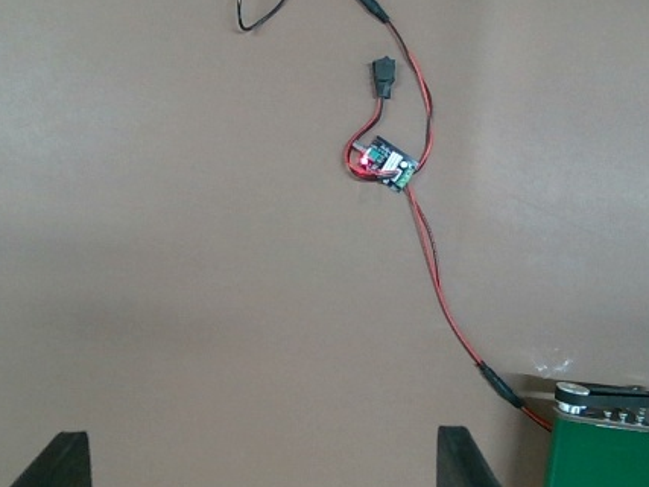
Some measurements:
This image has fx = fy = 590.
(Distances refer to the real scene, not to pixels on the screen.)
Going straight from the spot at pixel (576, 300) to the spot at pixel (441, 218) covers 15.7 cm.
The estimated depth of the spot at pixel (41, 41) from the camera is 55.8 cm.
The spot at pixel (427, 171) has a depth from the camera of 57.7 cm.
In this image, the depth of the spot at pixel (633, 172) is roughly 58.1 cm.
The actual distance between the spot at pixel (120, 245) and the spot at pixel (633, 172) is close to 50.8 cm.
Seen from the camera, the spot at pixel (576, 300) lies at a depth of 59.0 cm.
